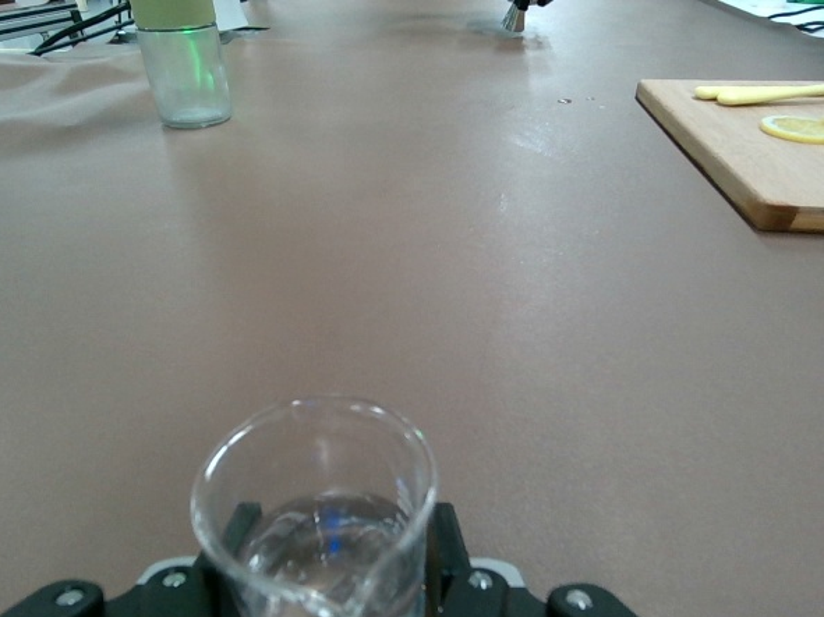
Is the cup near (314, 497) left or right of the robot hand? Left
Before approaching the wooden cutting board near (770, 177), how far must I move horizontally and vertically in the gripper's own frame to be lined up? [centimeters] Right by 26.3 centimeters / up by 14.0 centimeters
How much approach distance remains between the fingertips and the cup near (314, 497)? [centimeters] Approximately 0.7 centimeters
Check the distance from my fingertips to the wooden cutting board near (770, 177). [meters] Approximately 0.355 meters
